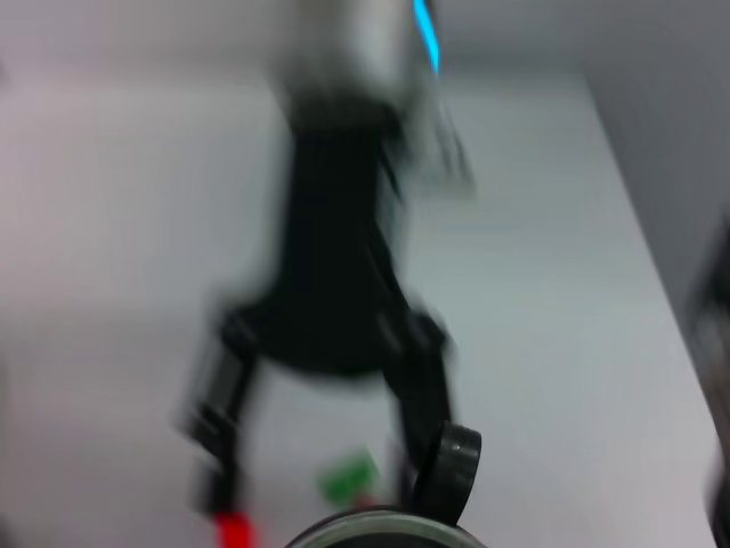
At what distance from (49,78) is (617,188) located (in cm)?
55.7

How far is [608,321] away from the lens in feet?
1.642

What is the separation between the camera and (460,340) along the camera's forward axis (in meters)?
0.485

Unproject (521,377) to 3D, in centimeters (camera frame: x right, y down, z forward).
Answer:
(10.9, 6.6, 46.4)

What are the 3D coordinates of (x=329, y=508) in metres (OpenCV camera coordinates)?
(-0.016, 0.131, 0.396)

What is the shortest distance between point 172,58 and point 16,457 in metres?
0.428

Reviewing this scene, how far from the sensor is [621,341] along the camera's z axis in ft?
1.596

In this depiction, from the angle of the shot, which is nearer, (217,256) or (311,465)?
(311,465)

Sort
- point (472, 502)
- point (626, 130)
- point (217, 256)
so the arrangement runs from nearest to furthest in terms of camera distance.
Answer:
point (472, 502) < point (217, 256) < point (626, 130)

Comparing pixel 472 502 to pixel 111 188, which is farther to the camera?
pixel 111 188

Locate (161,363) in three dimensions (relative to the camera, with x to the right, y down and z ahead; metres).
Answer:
(-0.132, 0.058, 0.470)

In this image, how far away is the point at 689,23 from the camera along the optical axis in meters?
0.691

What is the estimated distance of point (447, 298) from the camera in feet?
1.688

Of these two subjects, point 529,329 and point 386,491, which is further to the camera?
point 529,329

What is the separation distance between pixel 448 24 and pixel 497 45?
0.185 ft

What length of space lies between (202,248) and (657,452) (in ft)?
1.161

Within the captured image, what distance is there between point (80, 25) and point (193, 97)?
0.120 meters

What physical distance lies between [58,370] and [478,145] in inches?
16.12

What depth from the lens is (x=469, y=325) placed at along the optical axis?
495 mm

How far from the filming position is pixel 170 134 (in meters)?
0.663

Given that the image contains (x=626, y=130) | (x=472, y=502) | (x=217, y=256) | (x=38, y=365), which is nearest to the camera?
(x=472, y=502)

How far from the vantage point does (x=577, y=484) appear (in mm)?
409

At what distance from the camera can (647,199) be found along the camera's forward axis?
2.726 ft
